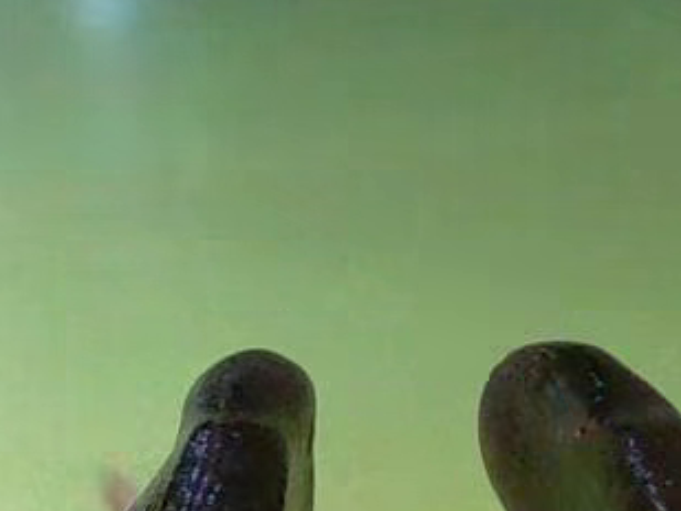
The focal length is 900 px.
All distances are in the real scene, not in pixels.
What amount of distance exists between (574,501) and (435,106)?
0.250 metres

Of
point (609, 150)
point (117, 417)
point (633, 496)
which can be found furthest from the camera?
point (609, 150)

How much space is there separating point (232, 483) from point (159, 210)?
0.717ft

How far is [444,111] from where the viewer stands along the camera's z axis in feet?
1.038

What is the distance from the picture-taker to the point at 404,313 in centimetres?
23.9

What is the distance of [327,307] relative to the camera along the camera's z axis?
9.56 inches

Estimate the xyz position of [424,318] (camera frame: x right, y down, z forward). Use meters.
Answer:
(0.022, 0.017, 0.237)

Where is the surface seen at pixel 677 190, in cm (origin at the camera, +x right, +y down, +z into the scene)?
(10.3, -2.0, 27.5)

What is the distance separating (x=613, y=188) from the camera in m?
0.278

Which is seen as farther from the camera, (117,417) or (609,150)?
(609,150)

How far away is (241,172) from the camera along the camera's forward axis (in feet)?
0.960

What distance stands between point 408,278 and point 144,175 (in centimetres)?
10.0

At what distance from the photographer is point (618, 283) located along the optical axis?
245mm

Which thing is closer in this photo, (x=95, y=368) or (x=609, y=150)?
(x=95, y=368)

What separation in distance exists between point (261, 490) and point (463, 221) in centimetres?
20.5

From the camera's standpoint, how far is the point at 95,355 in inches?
9.17

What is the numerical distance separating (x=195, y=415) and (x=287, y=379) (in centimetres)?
1.1

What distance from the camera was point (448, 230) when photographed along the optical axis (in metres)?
0.266

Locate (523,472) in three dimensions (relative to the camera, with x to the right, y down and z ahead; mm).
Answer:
(19, 23, 93)

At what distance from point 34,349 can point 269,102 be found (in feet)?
0.431

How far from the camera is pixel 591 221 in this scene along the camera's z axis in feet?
0.872

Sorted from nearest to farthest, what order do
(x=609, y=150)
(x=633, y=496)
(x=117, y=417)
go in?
(x=633, y=496) < (x=117, y=417) < (x=609, y=150)
